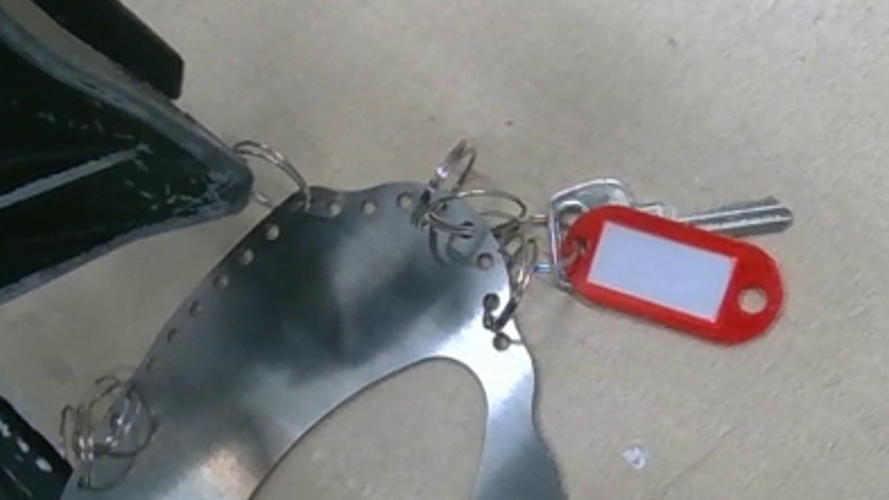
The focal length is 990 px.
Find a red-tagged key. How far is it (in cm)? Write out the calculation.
Location: (659, 270)
Edge pixels: (565, 240), (779, 307)
Size in the image = √((779 - 565)² + (307 - 240)²) = 224 px
Actual size ≈ 4.9 cm
Depth = focal length × actual size / size in the image = 990 × 4.9 / 224 = 21.7 cm
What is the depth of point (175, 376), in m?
0.259
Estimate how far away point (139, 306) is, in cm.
26.7
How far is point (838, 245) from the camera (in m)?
0.205
